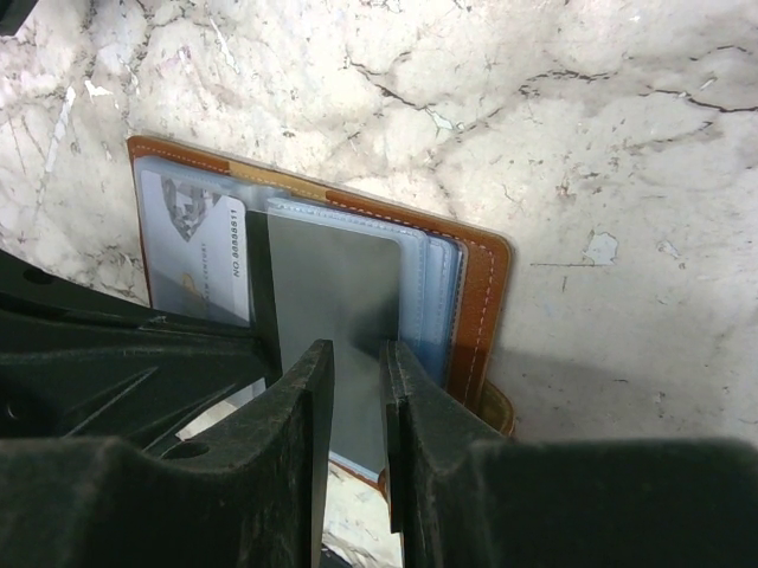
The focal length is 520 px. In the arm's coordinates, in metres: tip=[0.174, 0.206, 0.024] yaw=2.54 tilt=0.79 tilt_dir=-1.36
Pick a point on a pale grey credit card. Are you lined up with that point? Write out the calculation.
Pale grey credit card: pixel (335, 266)
Going straight down, the gripper lands at: (373, 341)
Gap right in the picture ~ -0.013 m
Gap up in the picture ~ 0.022 m
Picture right, in the arm's axes = (cos(yaw), sin(yaw)) = (cos(2.54), sin(2.54)) = (-0.824, 0.566)
Picture up, in the arm's axes = (-sin(yaw), cos(yaw)) = (-0.566, -0.824)
Move = gap right * picture right + gap up * picture up = -0.013 * (-0.824, 0.566) + 0.022 * (-0.566, -0.824) = (-0.002, -0.025) m
Target = tip + move = (0.174, 0.206) + (-0.002, -0.025) = (0.172, 0.181) m
Length of the move = sqrt((-0.002)**2 + (-0.025)**2) = 0.025 m
Lined up (within 0.02 m)? 0.025 >= 0.02, so no
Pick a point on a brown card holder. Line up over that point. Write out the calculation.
Brown card holder: pixel (488, 249)
Going straight down, the gripper lands at: (373, 341)
Gap right in the picture ~ 0.033 m
Gap up in the picture ~ 0.033 m
Picture right, in the arm's axes = (cos(yaw), sin(yaw)) = (cos(2.54), sin(2.54)) = (-0.824, 0.566)
Picture up, in the arm's axes = (-sin(yaw), cos(yaw)) = (-0.566, -0.824)
Move = gap right * picture right + gap up * picture up = 0.033 * (-0.824, 0.566) + 0.033 * (-0.566, -0.824) = (-0.046, -0.009) m
Target = tip + move = (0.174, 0.206) + (-0.046, -0.009) = (0.128, 0.197) m
Length of the move = sqrt((-0.046)**2 + (-0.009)**2) = 0.047 m
Lined up to begin with (within 0.02 m)? 0.047 >= 0.02, so no
